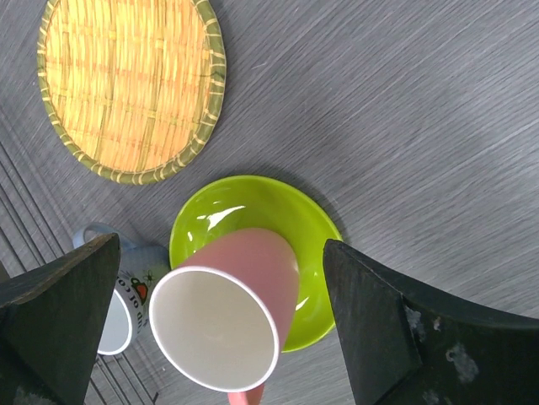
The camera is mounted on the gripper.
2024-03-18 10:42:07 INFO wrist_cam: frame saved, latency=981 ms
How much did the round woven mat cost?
I can't tell what the woven mat cost from a photo.
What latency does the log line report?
The log line reports a latency of 981 ms.
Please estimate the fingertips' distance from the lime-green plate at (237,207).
~14.4 centimetres
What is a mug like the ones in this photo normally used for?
A mug is normally used for drinking hot drinks such as tea or coffee.
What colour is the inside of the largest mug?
The inside of the largest mug is white.
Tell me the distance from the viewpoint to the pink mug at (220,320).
~23.6 centimetres
